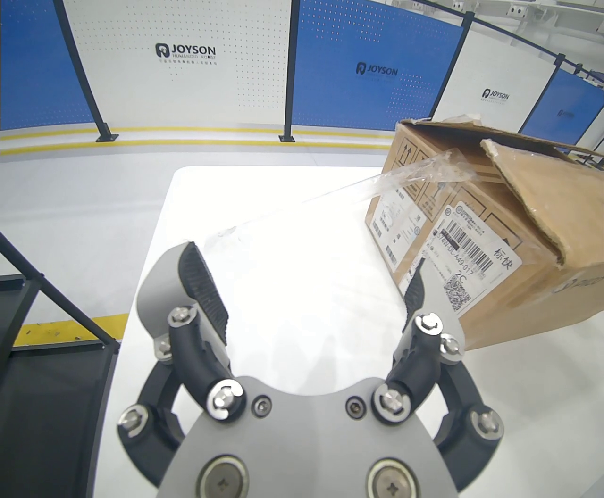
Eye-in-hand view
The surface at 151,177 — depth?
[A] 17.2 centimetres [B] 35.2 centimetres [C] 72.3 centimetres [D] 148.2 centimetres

D

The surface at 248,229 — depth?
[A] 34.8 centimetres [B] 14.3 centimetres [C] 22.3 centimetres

A

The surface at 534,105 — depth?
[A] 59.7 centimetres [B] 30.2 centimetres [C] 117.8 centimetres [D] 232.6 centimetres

D

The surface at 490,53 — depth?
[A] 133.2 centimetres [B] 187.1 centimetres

B

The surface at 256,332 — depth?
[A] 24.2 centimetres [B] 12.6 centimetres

A

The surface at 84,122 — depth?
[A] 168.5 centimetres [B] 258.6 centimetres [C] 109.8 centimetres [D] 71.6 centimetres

A

